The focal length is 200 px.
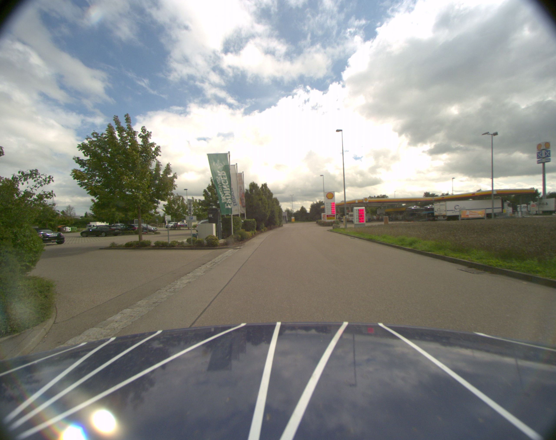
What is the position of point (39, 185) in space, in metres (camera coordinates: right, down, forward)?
(-4.16, -0.60, 3.49)

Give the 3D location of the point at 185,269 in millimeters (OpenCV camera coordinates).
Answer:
(-3309, 1769, 7069)

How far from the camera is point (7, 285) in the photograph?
100 inches

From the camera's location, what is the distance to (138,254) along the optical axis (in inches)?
419

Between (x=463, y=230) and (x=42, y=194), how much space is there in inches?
672

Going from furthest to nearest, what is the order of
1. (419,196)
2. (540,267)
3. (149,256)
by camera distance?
(419,196), (149,256), (540,267)

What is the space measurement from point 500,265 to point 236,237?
474 inches

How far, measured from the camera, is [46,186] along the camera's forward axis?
357 centimetres

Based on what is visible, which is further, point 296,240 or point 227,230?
point 227,230

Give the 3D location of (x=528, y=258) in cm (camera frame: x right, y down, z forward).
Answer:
(692, 107, 542)

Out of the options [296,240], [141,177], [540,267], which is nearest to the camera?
[540,267]

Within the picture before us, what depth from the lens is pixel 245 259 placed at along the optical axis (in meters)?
8.66

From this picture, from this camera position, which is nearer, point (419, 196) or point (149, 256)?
point (149, 256)

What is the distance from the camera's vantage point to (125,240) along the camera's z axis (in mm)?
19122

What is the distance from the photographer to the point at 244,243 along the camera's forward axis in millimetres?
13659

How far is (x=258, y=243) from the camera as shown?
1417 centimetres

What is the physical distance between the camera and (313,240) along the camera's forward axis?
1493 cm

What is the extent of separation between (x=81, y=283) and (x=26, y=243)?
3.02 meters

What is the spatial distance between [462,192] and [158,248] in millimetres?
58848

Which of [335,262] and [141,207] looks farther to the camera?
[141,207]

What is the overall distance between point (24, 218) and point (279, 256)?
718 centimetres

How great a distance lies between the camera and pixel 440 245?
26.7 feet

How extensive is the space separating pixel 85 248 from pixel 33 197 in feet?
45.6
